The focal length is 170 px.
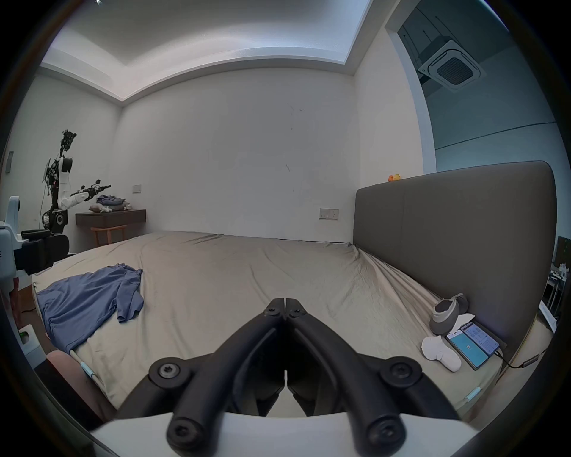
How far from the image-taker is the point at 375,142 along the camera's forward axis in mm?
1110

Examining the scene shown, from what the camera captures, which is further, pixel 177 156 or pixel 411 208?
pixel 177 156

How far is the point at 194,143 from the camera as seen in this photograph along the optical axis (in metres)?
1.40

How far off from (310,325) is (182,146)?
1.94 m

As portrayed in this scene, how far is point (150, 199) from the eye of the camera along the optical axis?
1480 mm

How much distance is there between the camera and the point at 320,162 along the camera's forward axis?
1.43 m

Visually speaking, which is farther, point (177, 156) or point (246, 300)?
point (177, 156)

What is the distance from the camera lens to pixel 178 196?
1478 mm

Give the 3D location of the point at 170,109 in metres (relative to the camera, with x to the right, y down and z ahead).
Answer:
(-1.331, -1.391, 1.329)

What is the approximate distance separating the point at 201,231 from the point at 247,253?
78.1 cm

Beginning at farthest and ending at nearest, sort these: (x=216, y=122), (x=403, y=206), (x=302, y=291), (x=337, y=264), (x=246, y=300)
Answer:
(x=216, y=122) > (x=337, y=264) > (x=403, y=206) > (x=302, y=291) > (x=246, y=300)

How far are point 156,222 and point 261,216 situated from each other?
1217mm

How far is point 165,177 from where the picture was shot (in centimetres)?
144.8

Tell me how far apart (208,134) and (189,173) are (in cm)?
44.1

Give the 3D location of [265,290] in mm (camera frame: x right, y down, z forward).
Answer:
(-72, 226, 590)

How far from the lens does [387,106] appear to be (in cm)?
84.0

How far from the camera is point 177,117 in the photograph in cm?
135.0

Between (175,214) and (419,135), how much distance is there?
6.814 ft

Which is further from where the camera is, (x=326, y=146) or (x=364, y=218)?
(x=326, y=146)

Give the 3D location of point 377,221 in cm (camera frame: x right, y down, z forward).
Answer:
(61.1, -4.9, 101.0)

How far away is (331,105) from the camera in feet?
4.42

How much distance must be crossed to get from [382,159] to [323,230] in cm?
79.2

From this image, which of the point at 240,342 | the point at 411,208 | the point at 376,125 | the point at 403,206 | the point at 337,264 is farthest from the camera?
the point at 376,125
